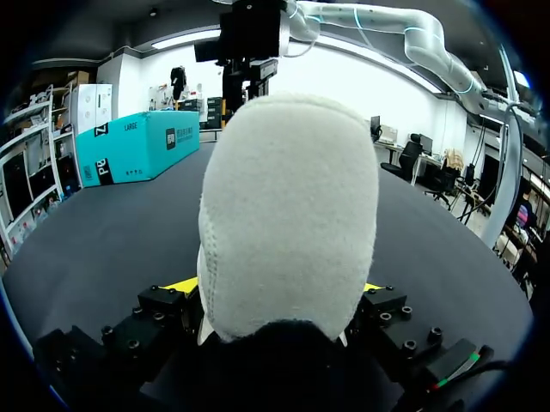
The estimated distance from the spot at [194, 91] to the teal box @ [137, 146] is 3.08m.
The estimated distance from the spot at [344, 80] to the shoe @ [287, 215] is 3.65m.
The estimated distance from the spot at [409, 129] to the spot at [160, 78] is 5.24m.
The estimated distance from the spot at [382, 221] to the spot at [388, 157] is 3.71m.
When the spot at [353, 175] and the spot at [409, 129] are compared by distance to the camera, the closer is the spot at [353, 175].
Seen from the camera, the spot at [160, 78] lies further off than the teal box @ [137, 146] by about 1.93m.
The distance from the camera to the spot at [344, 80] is 2.49m.
